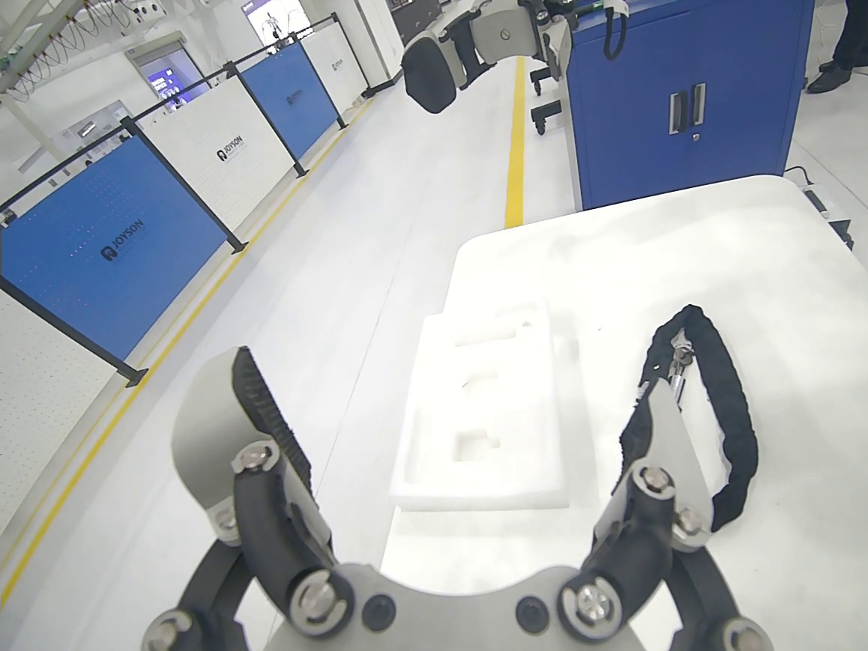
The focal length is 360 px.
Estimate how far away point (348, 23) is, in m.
4.57
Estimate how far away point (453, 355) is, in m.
0.54
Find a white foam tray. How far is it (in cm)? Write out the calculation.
Location: (481, 422)
Edge pixels: (404, 419), (557, 403)
Size in the image = sqrt((557 - 404)^2 + (419 - 403)^2) = 154 px
Physical size: about 19.9 cm
Distance from the camera = focal length * physical size / size in the image = 360 * 19.9 / 154 = 46.5 cm
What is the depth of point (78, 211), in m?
2.13
